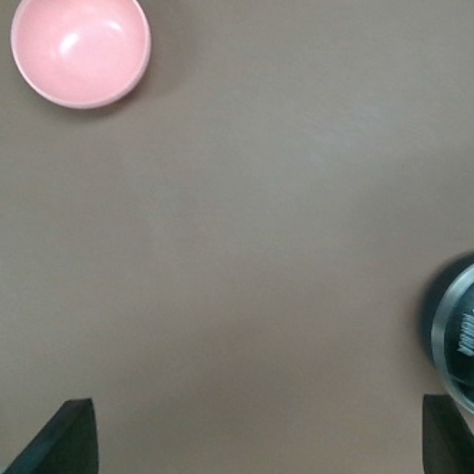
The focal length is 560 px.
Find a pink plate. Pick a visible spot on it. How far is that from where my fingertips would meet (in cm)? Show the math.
Where the fingertips would meet: at (260, 407), depth ≈ 16.4 cm
Pink plate: at (79, 30), depth ≈ 60.4 cm
Forward = object depth − fingertip depth = 60.4 − 16.4 = 44.0 cm
Right of the fingertips ≈ -22.8 cm
Down from the fingertips ≈ -25.1 cm
Distance = √(forward² + right² + down²) = √(44.0² + (-22.8)² + (-25.1)²) = 55.6 cm
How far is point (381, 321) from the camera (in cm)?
61.7
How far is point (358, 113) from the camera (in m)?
0.618
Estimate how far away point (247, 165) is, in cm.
61.5
